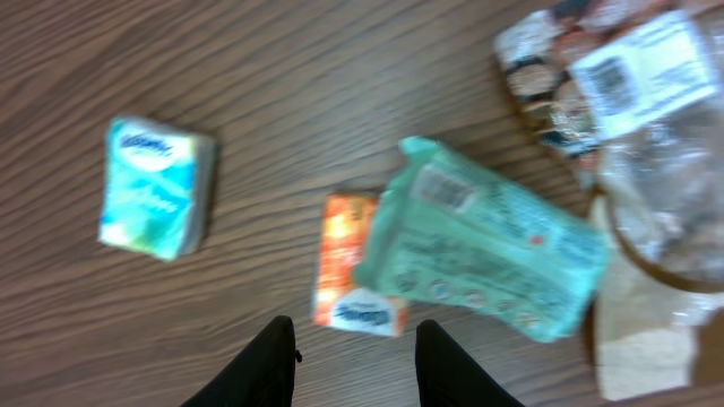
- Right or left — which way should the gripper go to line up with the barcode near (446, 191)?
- right
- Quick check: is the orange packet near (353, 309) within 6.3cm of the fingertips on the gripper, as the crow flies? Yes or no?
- no
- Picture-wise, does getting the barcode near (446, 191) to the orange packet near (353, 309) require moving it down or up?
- down
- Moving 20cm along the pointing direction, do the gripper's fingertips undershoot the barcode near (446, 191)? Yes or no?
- no
